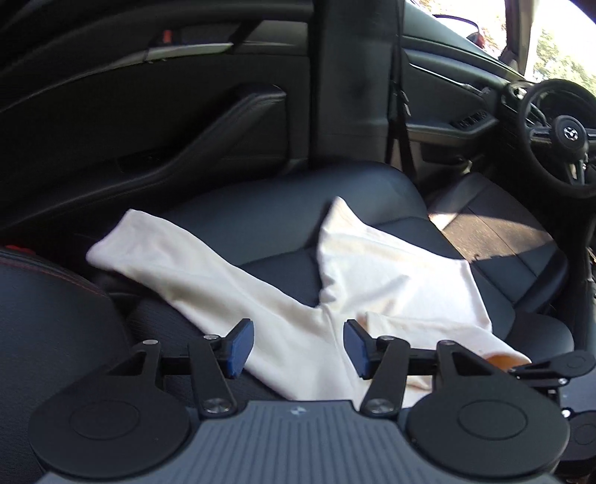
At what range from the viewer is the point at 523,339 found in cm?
31.0

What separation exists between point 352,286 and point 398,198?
248 mm

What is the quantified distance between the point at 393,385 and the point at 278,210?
11.48 inches

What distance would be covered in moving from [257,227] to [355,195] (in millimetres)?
183

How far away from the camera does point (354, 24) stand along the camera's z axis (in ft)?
1.030

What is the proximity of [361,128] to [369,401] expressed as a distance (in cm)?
56.6

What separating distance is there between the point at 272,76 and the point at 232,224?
0.243 metres

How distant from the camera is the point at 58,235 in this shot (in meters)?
0.288

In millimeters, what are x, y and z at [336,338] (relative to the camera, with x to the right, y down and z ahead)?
(35, 73, 237)

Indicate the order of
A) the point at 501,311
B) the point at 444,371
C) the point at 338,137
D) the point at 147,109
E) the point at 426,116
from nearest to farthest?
the point at 444,371 < the point at 147,109 < the point at 501,311 < the point at 338,137 < the point at 426,116

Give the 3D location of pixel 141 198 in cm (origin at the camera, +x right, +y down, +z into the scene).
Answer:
(-21.2, -7.9, 33.0)

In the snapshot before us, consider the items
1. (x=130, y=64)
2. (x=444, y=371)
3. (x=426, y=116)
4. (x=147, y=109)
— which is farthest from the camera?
(x=426, y=116)

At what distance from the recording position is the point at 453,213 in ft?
2.349

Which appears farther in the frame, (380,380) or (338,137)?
(338,137)

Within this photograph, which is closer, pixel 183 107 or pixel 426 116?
pixel 183 107

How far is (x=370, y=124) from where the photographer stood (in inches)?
20.71

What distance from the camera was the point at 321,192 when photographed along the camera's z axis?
0.388 meters

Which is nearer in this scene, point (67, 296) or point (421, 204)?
point (67, 296)

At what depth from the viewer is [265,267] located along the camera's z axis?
0.963 feet

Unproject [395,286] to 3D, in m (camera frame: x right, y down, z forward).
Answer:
(0.124, 0.038, 0.333)

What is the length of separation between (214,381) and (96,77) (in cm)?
36.7

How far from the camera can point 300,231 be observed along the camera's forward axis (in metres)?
0.354

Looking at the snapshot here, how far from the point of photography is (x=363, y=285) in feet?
1.064
